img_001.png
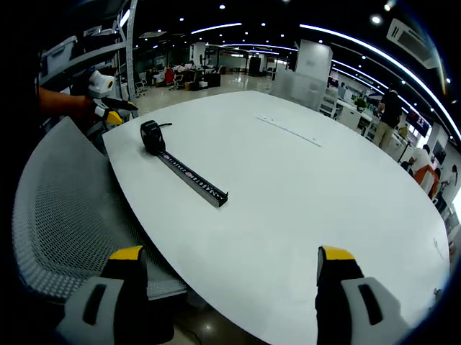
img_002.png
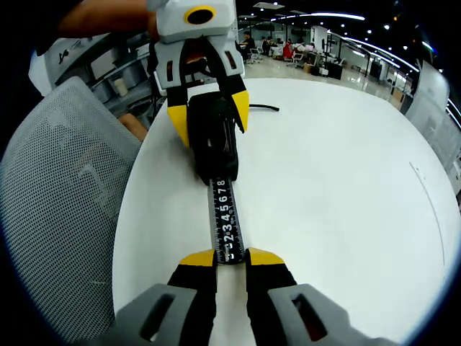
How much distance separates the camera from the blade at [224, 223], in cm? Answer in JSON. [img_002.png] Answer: {"value_cm": 12.9}
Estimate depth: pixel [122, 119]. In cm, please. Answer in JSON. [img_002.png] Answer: {"value_cm": 69.0}
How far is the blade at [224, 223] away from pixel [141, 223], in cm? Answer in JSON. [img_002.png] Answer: {"value_cm": 9.9}
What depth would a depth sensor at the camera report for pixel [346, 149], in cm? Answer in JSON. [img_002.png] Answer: {"value_cm": 19.6}
